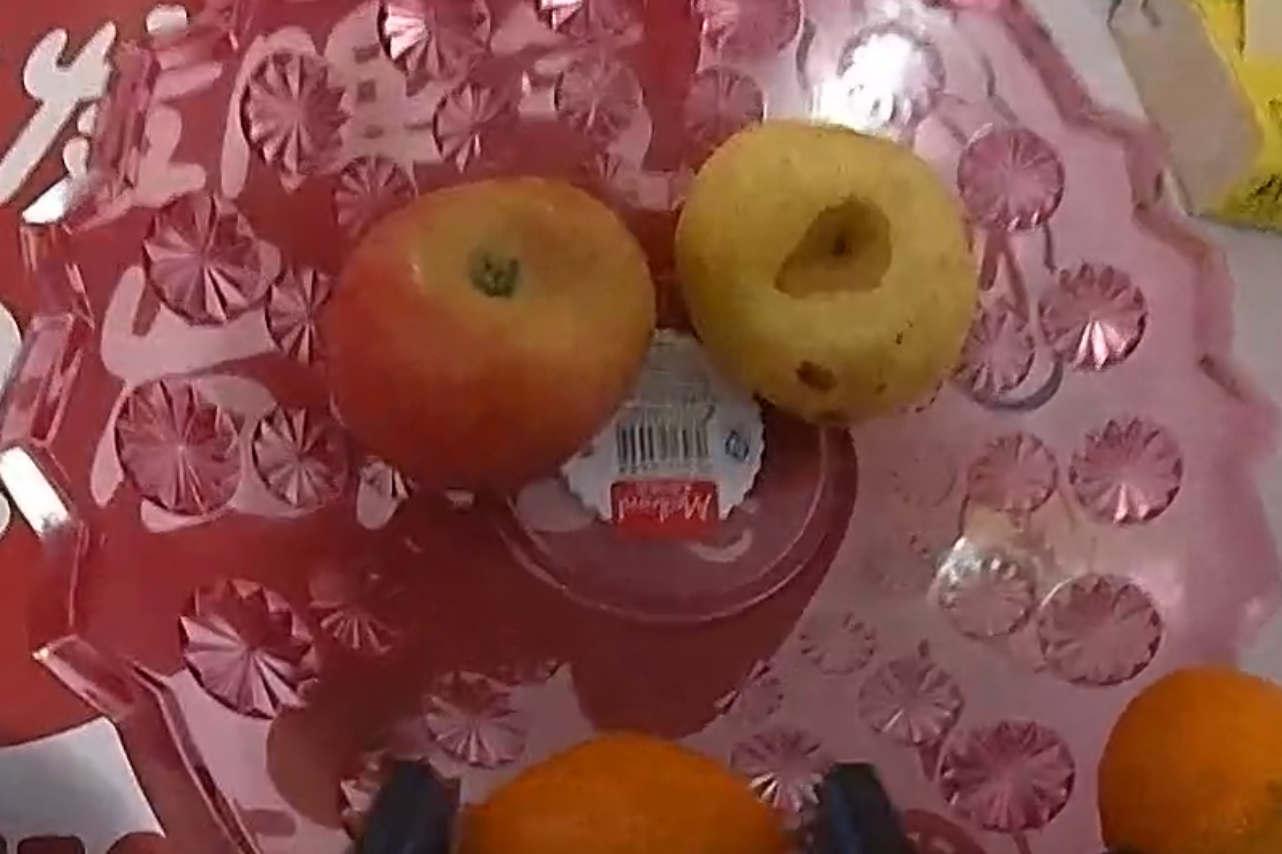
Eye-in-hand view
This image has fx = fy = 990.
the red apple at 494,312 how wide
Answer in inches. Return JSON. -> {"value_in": 2.4}
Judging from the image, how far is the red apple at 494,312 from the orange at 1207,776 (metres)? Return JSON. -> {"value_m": 0.146}
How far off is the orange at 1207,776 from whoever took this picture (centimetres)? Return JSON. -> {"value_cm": 11.8}
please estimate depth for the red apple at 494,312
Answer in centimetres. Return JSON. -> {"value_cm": 18.3}
